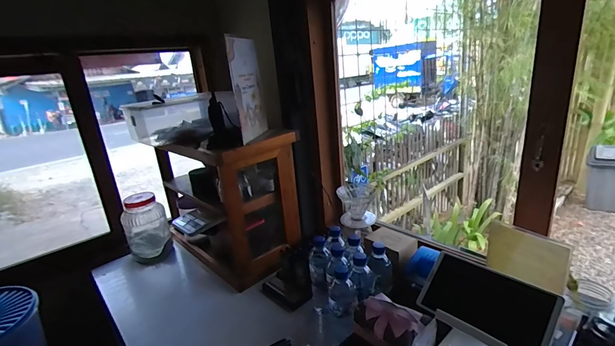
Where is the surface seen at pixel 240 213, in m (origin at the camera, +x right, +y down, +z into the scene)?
(-0.209, 0.126, 1.002)

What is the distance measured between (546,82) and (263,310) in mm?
925

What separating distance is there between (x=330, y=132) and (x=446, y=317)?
72.5cm

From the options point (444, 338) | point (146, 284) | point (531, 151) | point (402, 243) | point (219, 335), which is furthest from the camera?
point (146, 284)

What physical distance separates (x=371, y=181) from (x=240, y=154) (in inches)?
66.65

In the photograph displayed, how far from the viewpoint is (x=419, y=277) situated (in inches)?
29.08

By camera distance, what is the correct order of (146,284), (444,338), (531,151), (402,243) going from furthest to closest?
1. (146,284)
2. (402,243)
3. (531,151)
4. (444,338)

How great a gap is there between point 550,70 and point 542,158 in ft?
0.62

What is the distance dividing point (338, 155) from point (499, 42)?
194.6cm

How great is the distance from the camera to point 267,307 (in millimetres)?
975

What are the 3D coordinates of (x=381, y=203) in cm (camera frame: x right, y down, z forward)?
(60.8, 24.7, 265.6)

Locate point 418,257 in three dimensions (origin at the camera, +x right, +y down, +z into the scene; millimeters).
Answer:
(265, 202, 772)

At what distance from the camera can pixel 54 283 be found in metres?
1.07

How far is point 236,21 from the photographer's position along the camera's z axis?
143.2cm

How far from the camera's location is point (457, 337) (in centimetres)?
66.0

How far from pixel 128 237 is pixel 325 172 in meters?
0.78

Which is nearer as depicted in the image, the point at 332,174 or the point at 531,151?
the point at 531,151

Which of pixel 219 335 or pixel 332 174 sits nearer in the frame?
pixel 219 335

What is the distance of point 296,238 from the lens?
1145 millimetres

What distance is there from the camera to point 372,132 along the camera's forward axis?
2.63 meters

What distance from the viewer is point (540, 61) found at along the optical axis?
2.210ft

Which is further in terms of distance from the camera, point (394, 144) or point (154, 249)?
point (394, 144)

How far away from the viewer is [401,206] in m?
2.83
